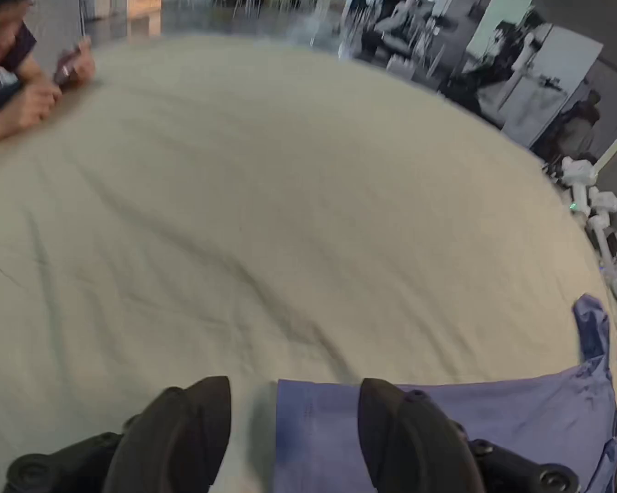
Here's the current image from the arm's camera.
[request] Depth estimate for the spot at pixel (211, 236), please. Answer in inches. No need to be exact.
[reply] 7 in.
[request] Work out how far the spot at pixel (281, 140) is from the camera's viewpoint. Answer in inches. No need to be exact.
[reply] 10 in.
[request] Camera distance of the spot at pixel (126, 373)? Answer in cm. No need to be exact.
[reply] 11 cm.
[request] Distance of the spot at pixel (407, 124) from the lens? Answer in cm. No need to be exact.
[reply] 39 cm.
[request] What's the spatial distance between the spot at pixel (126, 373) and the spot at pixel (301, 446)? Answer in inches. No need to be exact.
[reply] 4 in.
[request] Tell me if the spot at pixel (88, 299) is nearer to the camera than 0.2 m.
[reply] Yes.
